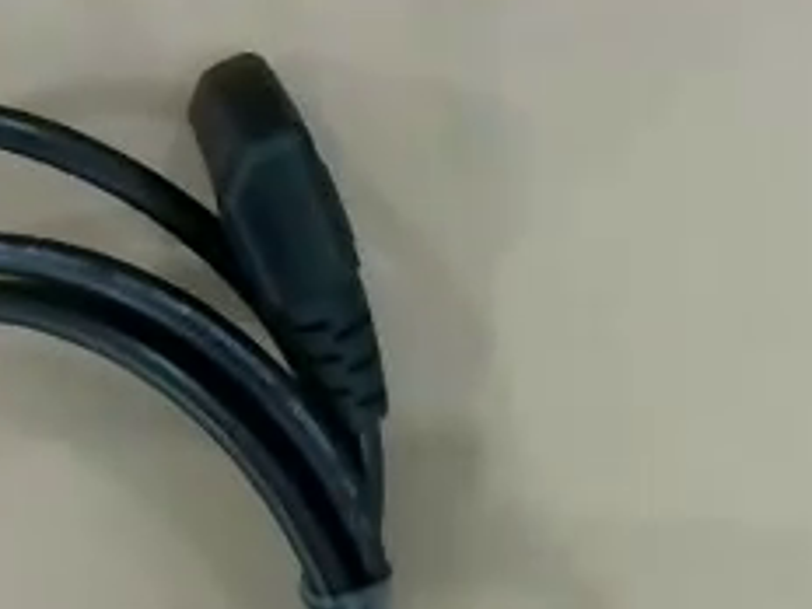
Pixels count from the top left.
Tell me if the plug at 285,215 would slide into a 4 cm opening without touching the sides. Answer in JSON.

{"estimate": true}

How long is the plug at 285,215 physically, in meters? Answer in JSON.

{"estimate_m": 0.060}

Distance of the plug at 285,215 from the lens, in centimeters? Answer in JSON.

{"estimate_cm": 18.5}

